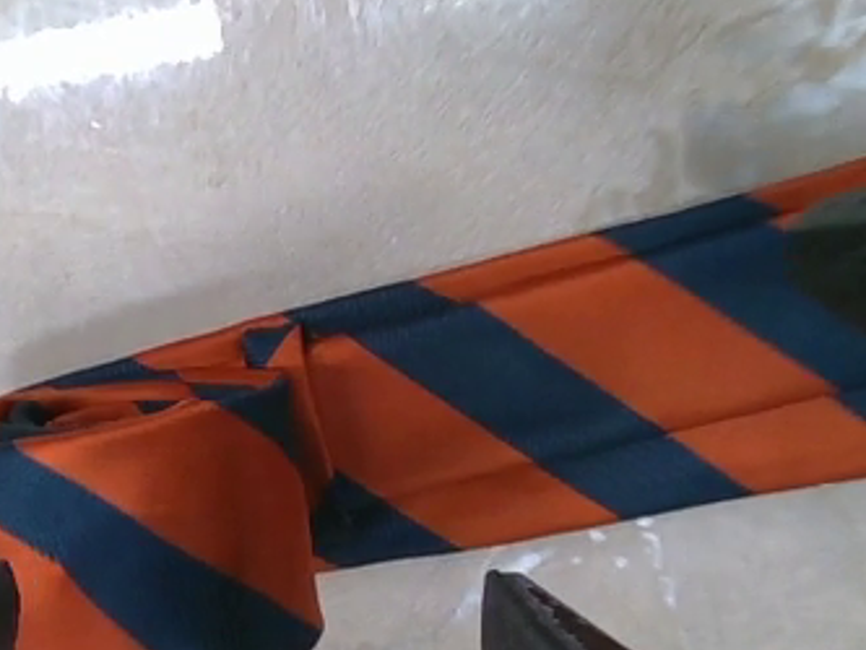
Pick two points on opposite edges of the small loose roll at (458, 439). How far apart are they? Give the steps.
Real size: about 5.7 cm
Edge pixels: (411, 280), (489, 545)
Size in the image = sqrt((489 - 411)^2 + (545 - 280)^2) = 276 px
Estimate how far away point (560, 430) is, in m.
0.199
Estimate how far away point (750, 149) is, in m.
0.188
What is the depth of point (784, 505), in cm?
20.6
